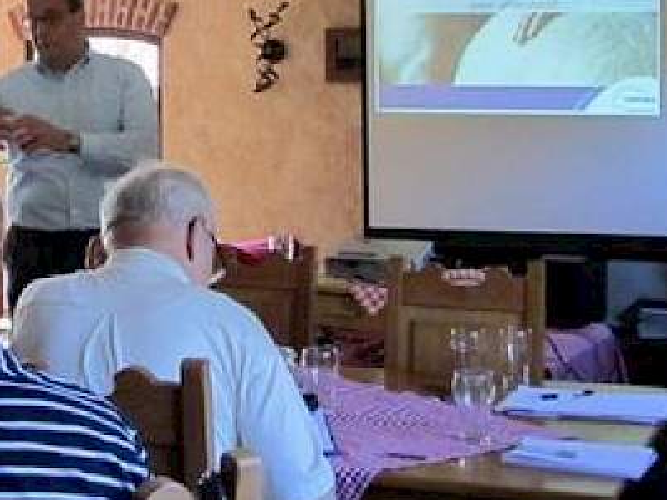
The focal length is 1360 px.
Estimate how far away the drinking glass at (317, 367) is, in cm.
302.9
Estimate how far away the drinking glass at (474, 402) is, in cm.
265.0
